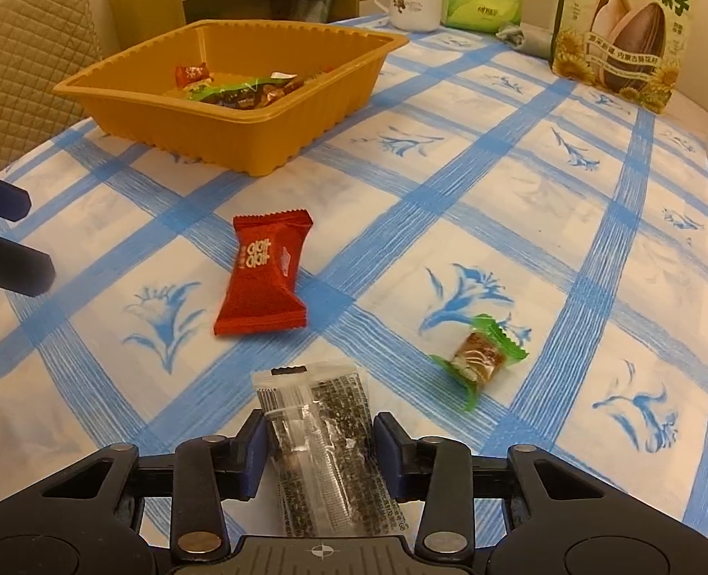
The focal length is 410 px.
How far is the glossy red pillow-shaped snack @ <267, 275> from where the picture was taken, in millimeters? About 192mm.
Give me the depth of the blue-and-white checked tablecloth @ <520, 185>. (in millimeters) Maybe 292mm.
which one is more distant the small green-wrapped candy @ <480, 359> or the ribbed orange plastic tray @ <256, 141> The farther one is the ribbed orange plastic tray.
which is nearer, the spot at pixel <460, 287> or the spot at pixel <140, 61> The spot at pixel <460, 287> is in front.
